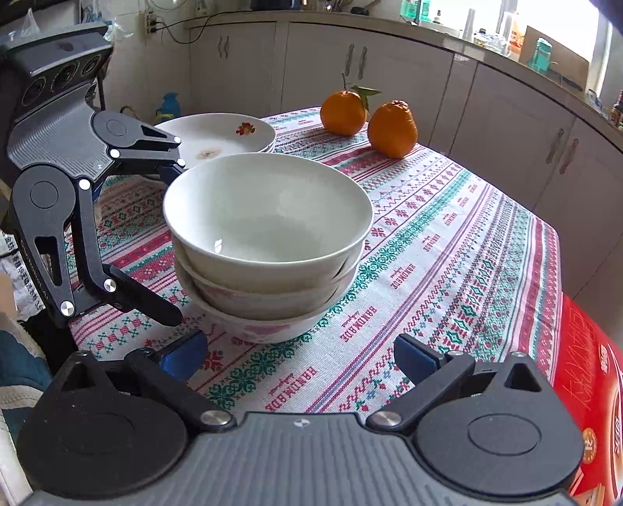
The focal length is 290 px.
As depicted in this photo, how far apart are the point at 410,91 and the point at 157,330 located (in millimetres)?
1097

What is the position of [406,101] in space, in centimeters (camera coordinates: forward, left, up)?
(90.5, -39.2, 62.3)

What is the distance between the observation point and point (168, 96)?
4.508 ft

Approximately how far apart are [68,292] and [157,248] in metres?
0.142

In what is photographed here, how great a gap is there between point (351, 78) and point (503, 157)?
2.179 feet

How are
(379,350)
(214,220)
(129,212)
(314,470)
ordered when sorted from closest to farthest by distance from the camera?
(314,470) → (214,220) → (379,350) → (129,212)

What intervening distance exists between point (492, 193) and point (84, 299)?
0.540 m

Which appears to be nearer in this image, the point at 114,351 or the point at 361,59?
the point at 114,351

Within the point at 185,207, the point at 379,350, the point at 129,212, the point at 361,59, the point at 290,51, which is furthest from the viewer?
the point at 290,51

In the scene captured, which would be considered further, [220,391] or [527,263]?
[527,263]

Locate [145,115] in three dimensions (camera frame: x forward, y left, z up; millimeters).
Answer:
(1482, 1002, 978)

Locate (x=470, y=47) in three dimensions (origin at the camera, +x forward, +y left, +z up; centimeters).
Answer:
(60.8, -54.8, 71.2)

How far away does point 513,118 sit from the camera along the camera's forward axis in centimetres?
67.5

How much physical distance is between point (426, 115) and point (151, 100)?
5.273 feet

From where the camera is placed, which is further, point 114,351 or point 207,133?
point 207,133

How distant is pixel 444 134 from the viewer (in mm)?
888

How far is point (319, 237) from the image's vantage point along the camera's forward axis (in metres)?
0.173

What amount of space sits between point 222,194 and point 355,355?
0.137 m

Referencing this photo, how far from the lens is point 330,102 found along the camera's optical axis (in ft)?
1.420

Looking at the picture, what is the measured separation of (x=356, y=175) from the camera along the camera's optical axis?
1.205 feet

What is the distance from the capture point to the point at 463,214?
341 millimetres

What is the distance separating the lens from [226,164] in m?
0.168

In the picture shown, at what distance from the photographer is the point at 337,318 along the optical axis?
20.9 centimetres
